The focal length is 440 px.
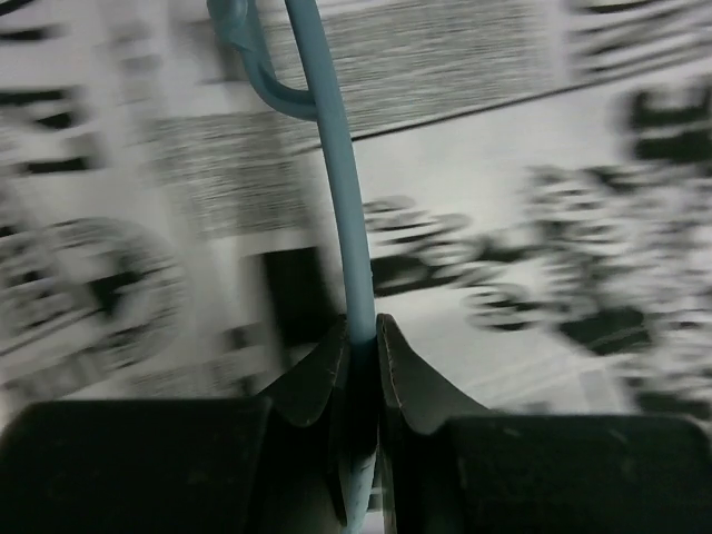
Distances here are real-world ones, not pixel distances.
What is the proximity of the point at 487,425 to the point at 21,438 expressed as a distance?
0.116ft

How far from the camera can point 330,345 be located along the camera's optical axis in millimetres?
113

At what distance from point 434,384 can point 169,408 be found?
0.063 m

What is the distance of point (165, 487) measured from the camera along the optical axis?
0.030 m

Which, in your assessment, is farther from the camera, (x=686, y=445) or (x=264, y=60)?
(x=264, y=60)

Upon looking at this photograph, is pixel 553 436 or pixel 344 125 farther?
pixel 344 125

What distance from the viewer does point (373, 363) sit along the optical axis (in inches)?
4.60

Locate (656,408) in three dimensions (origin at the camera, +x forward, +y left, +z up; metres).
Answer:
(0.206, -0.142, -0.068)

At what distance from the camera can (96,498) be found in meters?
0.030

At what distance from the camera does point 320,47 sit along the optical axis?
0.340 feet

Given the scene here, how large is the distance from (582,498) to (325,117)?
97mm

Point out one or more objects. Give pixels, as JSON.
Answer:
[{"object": "blue hanger", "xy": [339, 189]}]

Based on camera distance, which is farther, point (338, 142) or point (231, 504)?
point (338, 142)

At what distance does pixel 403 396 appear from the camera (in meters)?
0.082

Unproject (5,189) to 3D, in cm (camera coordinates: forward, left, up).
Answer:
(16.0, 13.3, 2.9)

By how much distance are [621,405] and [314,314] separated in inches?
5.99

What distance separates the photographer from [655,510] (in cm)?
2.9

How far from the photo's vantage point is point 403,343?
117 millimetres
